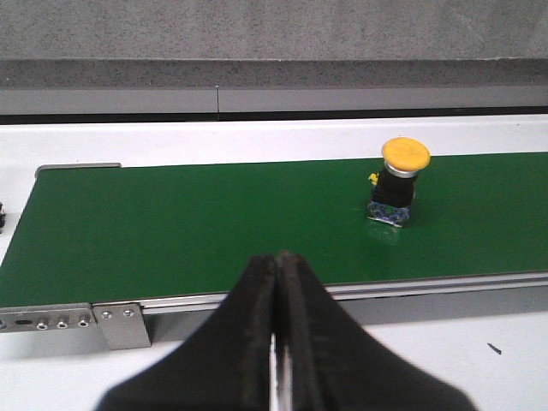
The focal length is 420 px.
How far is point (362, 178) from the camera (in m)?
0.422
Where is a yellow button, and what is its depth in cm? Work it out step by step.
Location: (404, 153)
Edge pixels: (383, 154), (429, 154)
Size in the image = 429 - 383 = 46 px
Real size ≈ 3.7 cm
Depth = focal length · real size / size in the image = 420 · 3.7 / 46 = 33.8 cm
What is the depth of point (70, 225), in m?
0.360
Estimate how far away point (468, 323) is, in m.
0.391
